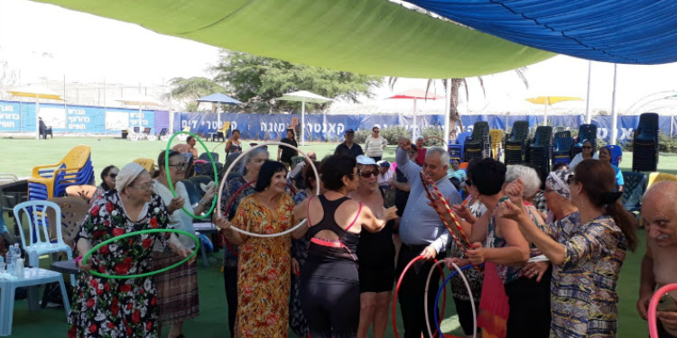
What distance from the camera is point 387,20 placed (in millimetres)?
4945

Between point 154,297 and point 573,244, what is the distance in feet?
8.89

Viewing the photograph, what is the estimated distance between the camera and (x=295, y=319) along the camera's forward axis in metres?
4.79

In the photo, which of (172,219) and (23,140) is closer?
(172,219)

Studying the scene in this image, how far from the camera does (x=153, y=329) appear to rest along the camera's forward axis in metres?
4.08

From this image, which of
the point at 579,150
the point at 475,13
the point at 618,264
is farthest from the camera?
the point at 579,150

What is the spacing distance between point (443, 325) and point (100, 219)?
3.28m

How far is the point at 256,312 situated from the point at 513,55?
3782 millimetres

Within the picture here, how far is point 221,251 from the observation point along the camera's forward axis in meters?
8.70

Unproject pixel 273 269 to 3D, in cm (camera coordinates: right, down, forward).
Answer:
(-45, 69, 416)

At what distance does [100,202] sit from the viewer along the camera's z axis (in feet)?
12.7

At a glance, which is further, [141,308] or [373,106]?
[373,106]

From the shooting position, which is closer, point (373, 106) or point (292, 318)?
point (292, 318)

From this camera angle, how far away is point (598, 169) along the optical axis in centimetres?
290

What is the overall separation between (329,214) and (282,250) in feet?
2.24

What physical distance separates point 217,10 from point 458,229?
2.29m

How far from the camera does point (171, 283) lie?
461cm

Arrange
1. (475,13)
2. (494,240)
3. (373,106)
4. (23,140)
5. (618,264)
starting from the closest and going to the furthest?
(618,264) → (494,240) → (475,13) → (23,140) → (373,106)

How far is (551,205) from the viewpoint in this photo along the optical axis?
3.62 metres

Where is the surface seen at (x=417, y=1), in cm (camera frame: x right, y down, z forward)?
(52, -111, 402)

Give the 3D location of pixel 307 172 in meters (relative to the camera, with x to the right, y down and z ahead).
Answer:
(-0.25, 0.03, 4.95)

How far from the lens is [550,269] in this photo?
11.5ft

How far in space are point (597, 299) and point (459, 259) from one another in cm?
96
